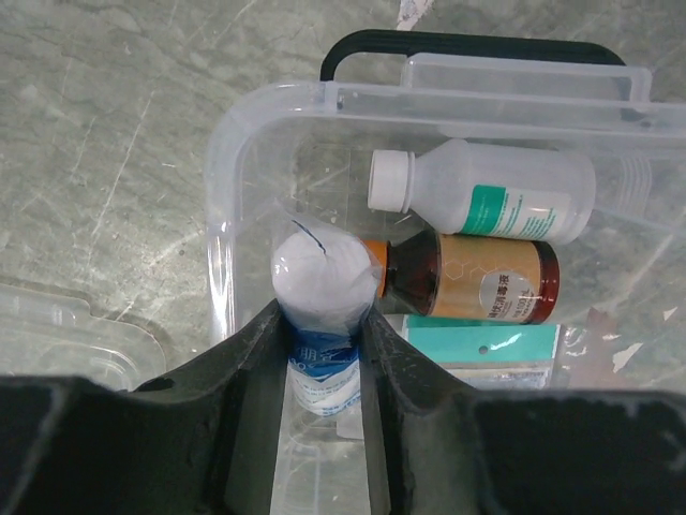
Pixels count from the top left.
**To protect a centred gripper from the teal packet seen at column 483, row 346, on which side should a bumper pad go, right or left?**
right

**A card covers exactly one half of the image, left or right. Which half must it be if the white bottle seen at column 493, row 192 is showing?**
left

